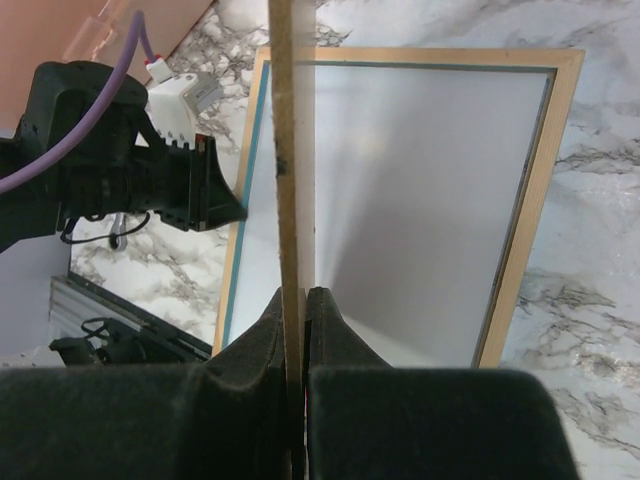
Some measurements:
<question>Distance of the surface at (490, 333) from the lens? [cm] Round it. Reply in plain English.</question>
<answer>About 36 centimetres.</answer>
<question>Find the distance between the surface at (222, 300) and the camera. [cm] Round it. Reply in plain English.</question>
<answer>Depth: 53 centimetres.</answer>
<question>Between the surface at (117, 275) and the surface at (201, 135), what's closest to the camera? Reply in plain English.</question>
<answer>Pretty sure it's the surface at (201, 135).</answer>
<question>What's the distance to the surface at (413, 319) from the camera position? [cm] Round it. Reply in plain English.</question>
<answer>That's 40 centimetres.</answer>
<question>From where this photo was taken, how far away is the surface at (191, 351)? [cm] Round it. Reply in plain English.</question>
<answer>Looks like 58 centimetres.</answer>
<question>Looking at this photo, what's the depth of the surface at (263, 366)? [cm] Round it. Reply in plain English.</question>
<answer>Its depth is about 8 centimetres.</answer>
